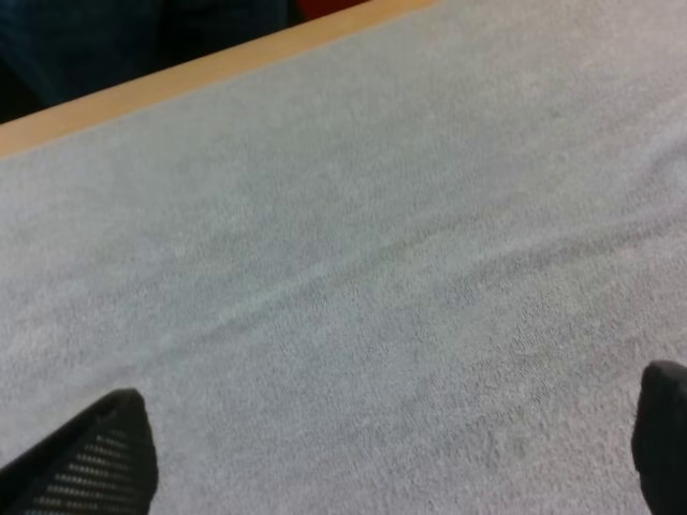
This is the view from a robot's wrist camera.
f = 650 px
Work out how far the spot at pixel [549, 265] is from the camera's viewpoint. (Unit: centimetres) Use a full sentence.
The estimated depth of the spot at pixel [549, 265] from the camera is 51.6cm.

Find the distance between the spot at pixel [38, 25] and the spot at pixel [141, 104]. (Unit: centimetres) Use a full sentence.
Between the spot at pixel [38, 25] and the spot at pixel [141, 104], the distance is 12.5cm.

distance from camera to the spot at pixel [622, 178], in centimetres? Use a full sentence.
In this image, the depth of the spot at pixel [622, 178] is roughly 57.3cm.

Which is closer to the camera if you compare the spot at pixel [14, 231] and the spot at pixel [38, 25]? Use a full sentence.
Depth-wise, of the spot at pixel [14, 231] and the spot at pixel [38, 25], the nearer is the spot at pixel [14, 231].

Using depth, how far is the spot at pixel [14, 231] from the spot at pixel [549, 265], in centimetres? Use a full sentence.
The spot at pixel [549, 265] lies at a distance from the spot at pixel [14, 231] of about 42.4cm.

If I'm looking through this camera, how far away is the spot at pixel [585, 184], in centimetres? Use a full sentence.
Measured from the camera, the spot at pixel [585, 184] is 56.8cm away.

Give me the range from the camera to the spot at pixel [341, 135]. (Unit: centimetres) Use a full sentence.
The scene depth at the spot at pixel [341, 135] is 56.6cm.

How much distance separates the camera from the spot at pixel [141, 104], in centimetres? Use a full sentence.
Relative to the camera, the spot at pixel [141, 104] sits at a depth of 60.5cm.

